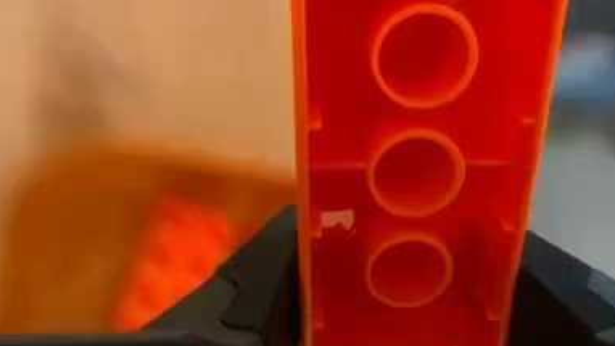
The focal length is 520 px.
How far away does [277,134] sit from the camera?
281 millimetres

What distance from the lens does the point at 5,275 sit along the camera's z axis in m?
0.22

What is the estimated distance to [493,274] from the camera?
0.250 ft

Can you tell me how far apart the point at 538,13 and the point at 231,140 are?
0.21m

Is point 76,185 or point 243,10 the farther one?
point 243,10

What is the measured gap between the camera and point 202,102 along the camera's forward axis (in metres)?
0.26

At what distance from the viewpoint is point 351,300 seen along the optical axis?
8.4cm

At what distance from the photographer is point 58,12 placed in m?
0.23

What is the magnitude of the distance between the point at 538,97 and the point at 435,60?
1.5cm

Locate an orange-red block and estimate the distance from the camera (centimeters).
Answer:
[425, 134], 7.1 centimeters

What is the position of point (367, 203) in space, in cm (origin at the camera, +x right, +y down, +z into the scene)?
(0.9, 0.4, 7.7)

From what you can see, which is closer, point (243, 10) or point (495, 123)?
point (495, 123)

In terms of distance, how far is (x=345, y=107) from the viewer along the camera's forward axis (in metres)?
0.07

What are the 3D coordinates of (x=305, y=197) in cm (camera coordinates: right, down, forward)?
(0.0, 0.3, 7.6)

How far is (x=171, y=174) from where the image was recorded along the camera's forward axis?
9.92 inches

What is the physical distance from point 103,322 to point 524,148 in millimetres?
211

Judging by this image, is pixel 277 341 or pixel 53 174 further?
pixel 53 174
